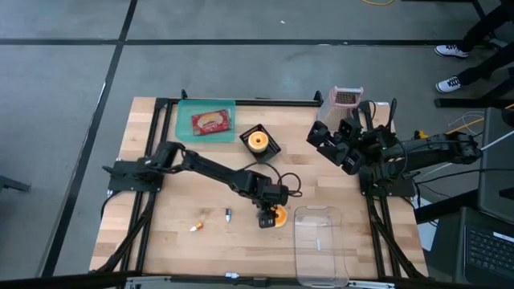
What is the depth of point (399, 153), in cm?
73.0
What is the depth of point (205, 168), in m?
0.706
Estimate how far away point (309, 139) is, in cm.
67.0
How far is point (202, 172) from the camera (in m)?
0.712
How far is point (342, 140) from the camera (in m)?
0.684
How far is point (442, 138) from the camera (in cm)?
69.3
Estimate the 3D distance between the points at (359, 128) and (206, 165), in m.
0.416
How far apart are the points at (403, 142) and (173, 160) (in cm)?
66.4
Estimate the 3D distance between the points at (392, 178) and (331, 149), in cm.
40.4
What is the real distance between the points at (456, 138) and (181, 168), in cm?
78.1
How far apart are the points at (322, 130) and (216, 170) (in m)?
0.315
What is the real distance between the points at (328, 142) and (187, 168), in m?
0.390
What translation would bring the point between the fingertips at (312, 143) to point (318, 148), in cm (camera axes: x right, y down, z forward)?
1.2, 1.4, -2.0
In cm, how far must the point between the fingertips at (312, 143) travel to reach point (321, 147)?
2.9
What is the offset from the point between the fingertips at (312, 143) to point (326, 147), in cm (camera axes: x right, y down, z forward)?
3.3, 1.0, -1.4
